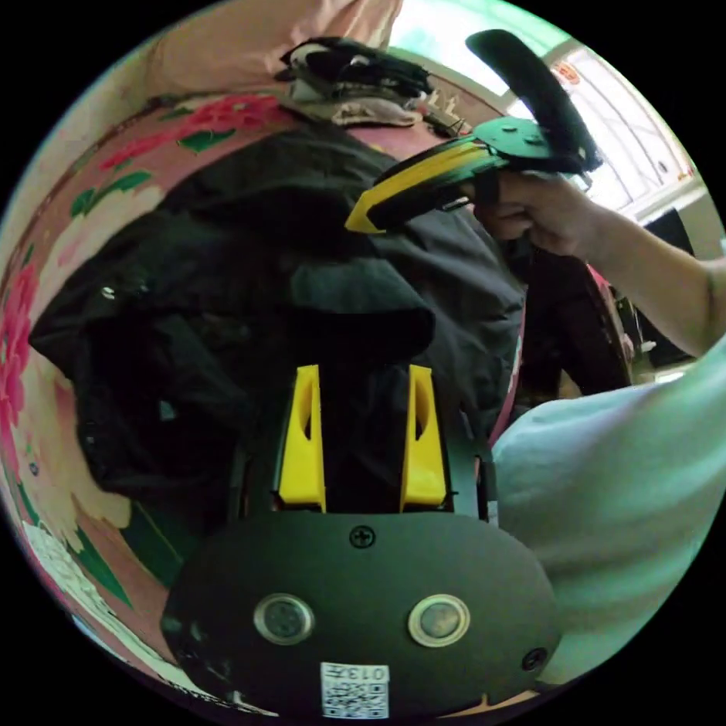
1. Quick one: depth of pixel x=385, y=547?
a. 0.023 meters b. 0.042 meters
b
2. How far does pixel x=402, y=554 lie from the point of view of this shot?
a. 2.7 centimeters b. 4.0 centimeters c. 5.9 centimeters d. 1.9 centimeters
b
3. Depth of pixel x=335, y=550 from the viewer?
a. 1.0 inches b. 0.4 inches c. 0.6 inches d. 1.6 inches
d
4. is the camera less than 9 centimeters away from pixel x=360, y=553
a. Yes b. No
a
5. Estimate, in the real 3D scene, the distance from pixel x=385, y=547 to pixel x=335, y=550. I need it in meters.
0.012 meters
